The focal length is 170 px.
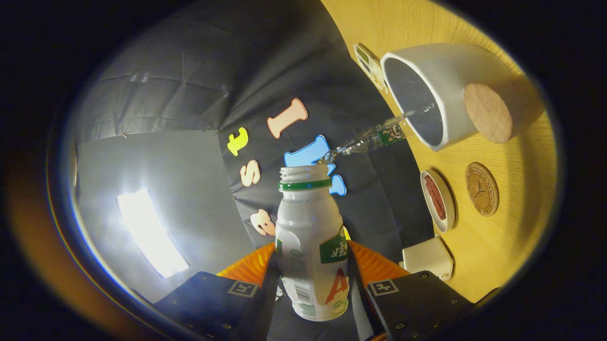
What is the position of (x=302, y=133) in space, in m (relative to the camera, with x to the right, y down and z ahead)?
(-0.009, -0.241, 0.915)

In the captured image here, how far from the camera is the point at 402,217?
679mm

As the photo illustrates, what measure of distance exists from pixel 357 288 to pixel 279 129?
3.289 feet

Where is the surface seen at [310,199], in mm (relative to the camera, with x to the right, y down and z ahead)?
(4, 21, 102)

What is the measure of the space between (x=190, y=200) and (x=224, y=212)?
34.9 cm

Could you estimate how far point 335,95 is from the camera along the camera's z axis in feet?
2.582

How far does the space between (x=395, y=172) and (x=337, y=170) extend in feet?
0.954

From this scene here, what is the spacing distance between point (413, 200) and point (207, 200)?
5.049 ft

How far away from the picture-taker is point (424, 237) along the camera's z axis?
0.614 m

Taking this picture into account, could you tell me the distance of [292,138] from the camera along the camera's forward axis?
3.128 ft

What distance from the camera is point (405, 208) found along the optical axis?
671 millimetres

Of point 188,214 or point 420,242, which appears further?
point 188,214

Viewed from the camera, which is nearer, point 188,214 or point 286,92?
point 286,92

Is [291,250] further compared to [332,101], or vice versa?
[332,101]

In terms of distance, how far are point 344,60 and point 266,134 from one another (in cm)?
70.2

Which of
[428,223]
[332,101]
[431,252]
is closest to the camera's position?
[431,252]

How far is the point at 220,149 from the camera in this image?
1.348 metres

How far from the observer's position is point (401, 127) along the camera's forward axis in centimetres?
34.4

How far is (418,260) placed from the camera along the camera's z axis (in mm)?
348

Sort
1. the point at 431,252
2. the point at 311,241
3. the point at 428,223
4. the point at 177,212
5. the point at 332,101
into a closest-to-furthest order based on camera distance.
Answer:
the point at 311,241
the point at 431,252
the point at 428,223
the point at 332,101
the point at 177,212

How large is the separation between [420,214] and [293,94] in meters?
1.016

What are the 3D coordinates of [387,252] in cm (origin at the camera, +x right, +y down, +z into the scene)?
(45.0, 51.1, 71.6)

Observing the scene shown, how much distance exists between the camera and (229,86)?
2.968 ft
